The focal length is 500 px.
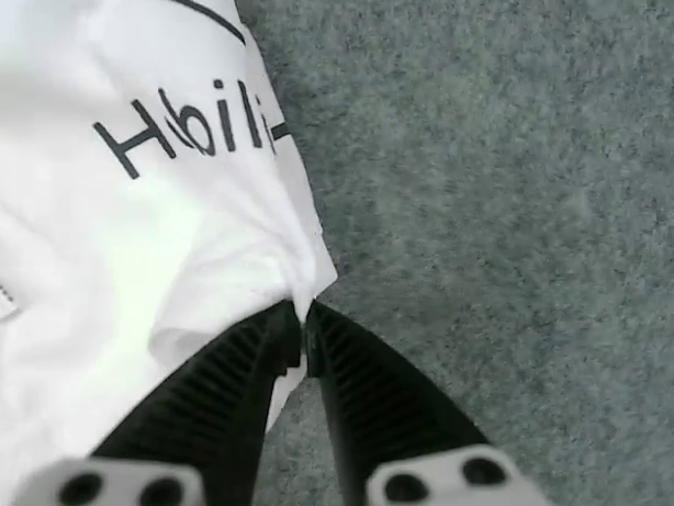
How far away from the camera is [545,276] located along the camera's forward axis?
23.2cm

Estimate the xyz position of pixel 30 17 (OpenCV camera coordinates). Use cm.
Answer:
(-8.4, -6.4, 13.3)

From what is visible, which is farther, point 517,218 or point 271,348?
point 517,218

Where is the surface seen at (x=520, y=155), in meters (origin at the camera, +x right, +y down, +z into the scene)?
(0.079, -0.042, 0.215)

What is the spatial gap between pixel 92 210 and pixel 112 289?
0.079 feet

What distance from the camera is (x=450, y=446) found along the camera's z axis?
0.083 meters

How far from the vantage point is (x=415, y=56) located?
0.191 metres

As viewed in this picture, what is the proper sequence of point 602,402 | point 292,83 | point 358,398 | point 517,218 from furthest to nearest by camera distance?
1. point 602,402
2. point 517,218
3. point 292,83
4. point 358,398

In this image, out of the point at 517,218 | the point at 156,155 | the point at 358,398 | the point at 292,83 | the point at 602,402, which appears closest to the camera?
the point at 358,398

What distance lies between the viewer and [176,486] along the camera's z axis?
72mm

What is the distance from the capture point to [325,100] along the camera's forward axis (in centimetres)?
18.5

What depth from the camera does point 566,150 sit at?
221 mm

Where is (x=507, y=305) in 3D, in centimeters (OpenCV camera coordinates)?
(7.8, 2.4, 23.0)

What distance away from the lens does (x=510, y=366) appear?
238 mm

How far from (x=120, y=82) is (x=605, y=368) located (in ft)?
0.824

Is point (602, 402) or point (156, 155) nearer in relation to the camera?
point (156, 155)

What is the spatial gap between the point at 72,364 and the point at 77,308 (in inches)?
0.75

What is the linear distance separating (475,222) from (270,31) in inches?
4.45

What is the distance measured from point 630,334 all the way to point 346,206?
16.6 centimetres

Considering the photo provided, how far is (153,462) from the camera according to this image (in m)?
0.078

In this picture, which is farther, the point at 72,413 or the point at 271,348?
the point at 72,413

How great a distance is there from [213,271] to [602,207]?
0.601ft

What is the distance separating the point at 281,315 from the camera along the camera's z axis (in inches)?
4.96
